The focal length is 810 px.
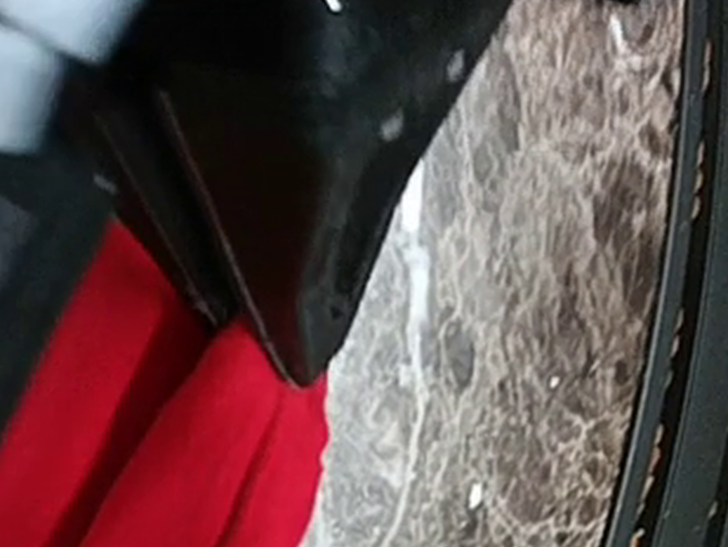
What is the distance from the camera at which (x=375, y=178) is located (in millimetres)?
127

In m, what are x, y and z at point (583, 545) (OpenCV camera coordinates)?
(0.056, 0.068, 0.191)

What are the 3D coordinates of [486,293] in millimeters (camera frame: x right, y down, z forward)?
(29, 5, 187)

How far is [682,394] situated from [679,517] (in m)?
0.034

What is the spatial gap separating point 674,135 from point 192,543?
0.175 meters

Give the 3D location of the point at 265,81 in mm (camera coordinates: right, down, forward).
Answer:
(-9, -18, 76)

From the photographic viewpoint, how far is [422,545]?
0.173 metres

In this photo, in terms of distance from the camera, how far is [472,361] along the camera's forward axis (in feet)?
0.602

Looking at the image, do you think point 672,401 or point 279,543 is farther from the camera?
point 672,401

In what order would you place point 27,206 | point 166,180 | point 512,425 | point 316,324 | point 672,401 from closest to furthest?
point 27,206
point 166,180
point 316,324
point 512,425
point 672,401

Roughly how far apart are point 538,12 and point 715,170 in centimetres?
7.4

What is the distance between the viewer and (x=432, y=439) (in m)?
0.177

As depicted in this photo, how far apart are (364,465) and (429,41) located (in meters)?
0.101

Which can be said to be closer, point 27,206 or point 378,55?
point 27,206

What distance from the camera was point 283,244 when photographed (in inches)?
3.94

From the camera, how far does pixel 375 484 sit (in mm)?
170

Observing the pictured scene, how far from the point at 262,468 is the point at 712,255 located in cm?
15.5

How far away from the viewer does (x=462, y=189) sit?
18.8 cm

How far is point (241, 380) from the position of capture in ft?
0.435

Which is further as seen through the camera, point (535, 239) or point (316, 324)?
point (535, 239)

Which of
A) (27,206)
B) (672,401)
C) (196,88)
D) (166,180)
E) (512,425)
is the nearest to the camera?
(27,206)

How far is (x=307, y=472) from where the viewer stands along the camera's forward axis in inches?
5.49
